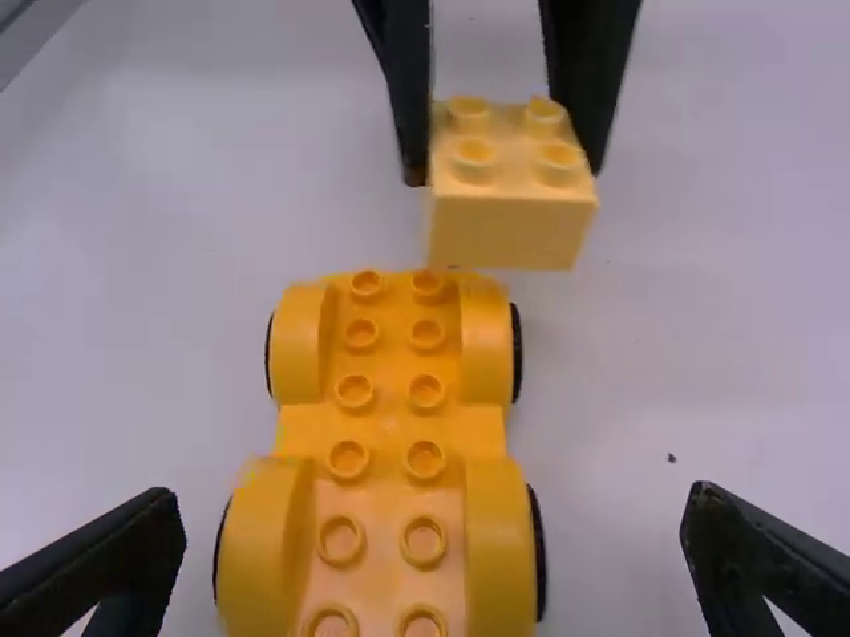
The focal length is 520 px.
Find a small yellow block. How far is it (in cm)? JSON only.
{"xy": [514, 202], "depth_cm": 9.6}
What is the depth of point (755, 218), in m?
0.181
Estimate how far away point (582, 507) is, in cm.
12.4
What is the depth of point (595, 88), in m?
0.103
